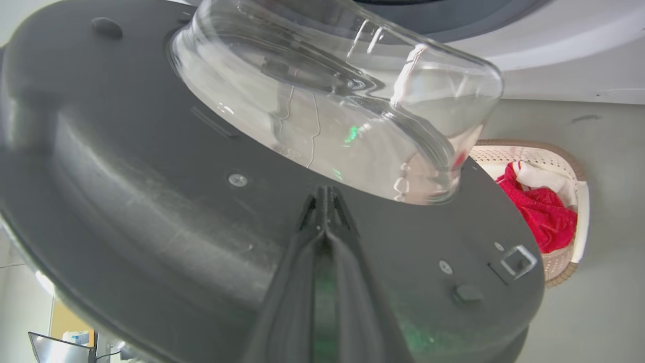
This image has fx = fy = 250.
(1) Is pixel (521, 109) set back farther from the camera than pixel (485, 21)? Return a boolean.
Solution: true
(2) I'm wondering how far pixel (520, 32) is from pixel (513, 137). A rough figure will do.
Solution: 333 mm
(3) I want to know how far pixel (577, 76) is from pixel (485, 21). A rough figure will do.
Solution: 171 mm
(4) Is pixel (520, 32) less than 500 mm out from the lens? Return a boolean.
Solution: true
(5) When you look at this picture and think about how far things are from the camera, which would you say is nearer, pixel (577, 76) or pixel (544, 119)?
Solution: pixel (577, 76)
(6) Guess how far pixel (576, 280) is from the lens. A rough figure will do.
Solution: 443 mm
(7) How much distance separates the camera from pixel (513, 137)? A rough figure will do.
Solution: 530 mm
